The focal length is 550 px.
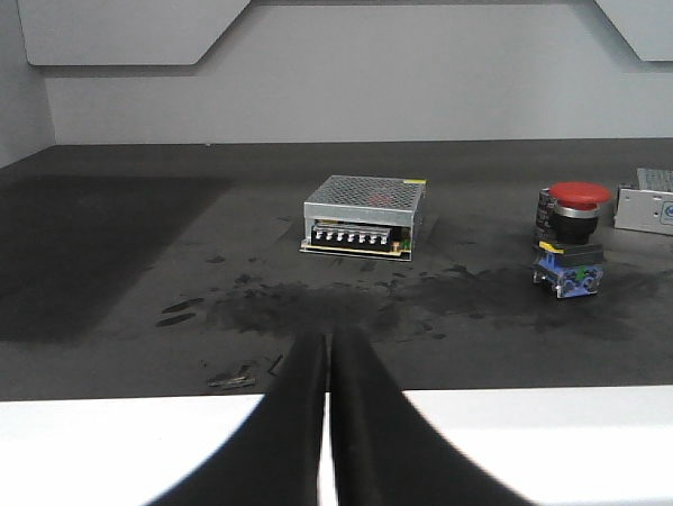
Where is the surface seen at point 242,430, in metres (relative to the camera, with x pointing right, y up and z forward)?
(-0.013, -0.025, 0.081)

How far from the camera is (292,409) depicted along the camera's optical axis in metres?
0.085

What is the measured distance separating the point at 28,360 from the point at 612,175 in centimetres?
68.8

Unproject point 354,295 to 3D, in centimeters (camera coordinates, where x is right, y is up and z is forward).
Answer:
(1.3, -3.0, 40.4)

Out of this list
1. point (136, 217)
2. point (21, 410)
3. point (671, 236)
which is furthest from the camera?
point (136, 217)

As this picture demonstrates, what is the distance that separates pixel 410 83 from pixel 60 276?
26.38 inches

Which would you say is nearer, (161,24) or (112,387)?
(112,387)

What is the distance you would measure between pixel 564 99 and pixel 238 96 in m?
0.556

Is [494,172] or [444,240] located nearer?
[444,240]

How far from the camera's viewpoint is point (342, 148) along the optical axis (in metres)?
0.898

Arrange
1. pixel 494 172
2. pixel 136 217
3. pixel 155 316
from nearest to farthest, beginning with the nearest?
1. pixel 155 316
2. pixel 136 217
3. pixel 494 172

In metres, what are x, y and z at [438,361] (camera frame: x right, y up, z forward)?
(0.059, -0.062, 0.325)

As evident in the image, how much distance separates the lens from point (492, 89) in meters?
0.939

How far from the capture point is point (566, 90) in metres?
0.947

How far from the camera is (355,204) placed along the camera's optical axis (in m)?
0.476

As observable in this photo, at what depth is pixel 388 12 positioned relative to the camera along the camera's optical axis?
88.1 cm

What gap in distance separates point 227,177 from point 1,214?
10.27 inches

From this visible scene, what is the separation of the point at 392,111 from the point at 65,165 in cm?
52.1

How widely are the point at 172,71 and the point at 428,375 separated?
2.498ft

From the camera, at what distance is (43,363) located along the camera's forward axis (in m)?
0.325

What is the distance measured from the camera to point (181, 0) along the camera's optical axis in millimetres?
838

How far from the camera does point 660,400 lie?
0.843 feet

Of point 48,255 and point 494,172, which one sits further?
point 494,172
